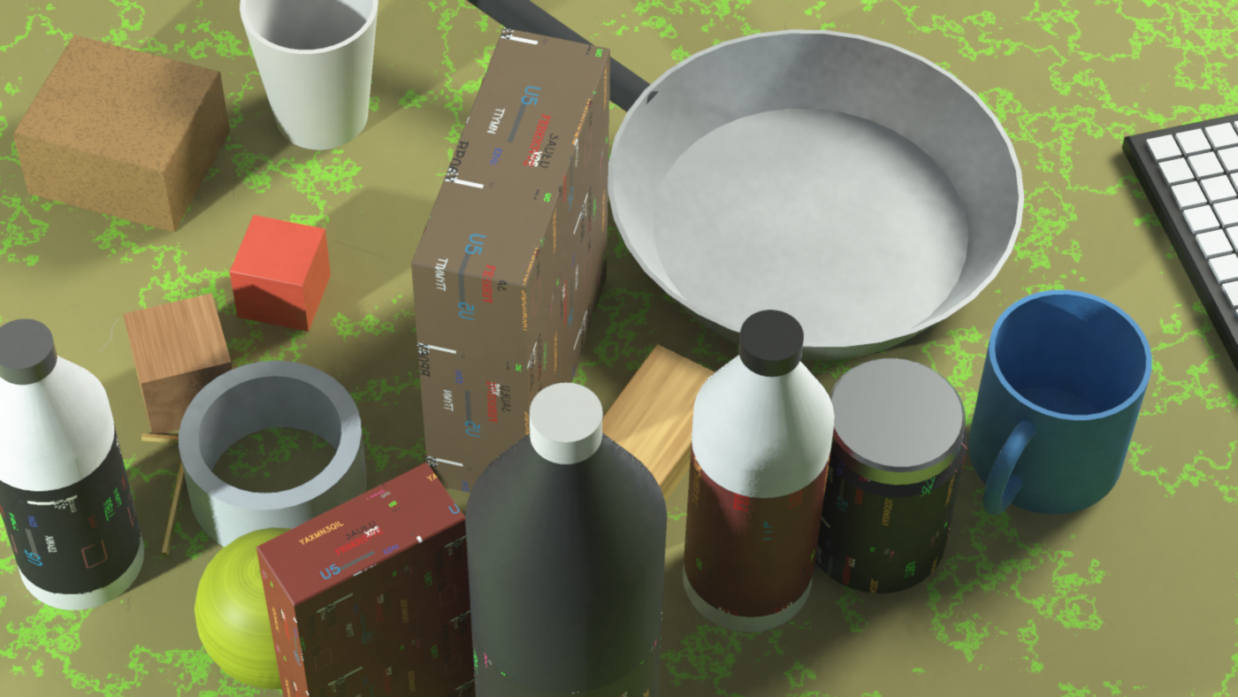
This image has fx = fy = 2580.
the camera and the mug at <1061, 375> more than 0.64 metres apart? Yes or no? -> Yes.
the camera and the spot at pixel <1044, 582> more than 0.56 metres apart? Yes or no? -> Yes.
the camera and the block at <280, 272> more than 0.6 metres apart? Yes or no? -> Yes.
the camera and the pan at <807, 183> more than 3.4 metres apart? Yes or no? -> No.
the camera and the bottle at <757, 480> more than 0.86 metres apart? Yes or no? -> Yes.
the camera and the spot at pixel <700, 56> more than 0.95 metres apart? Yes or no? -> Yes.
